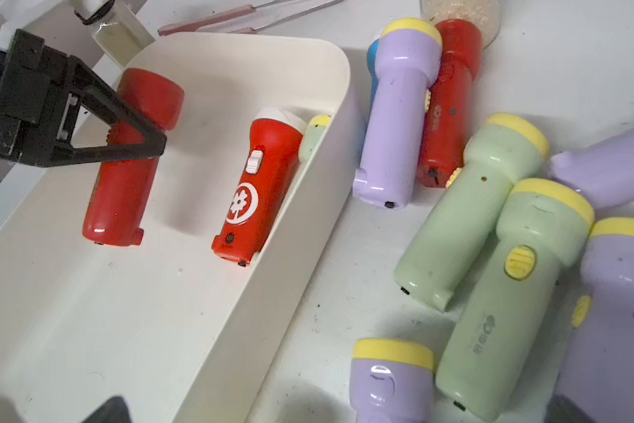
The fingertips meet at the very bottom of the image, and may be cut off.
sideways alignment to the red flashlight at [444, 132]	right by 7.1 cm
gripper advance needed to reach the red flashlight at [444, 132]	20.3 cm
